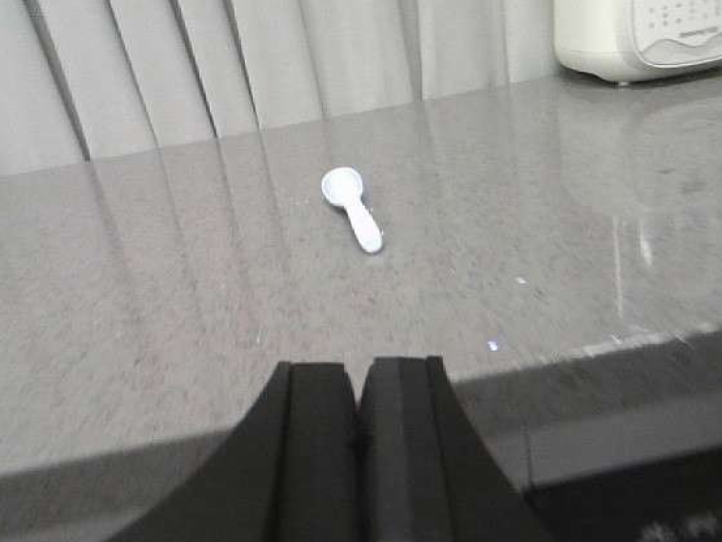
[request] I want the one farther from the camera, point 14,317 or point 377,344.
[reply] point 14,317
[request] Between point 678,237 and point 506,512, which is nearer the lens?
[reply] point 506,512
[request] Give me the depth of point 318,103. Use cm.
[reply] 90.2
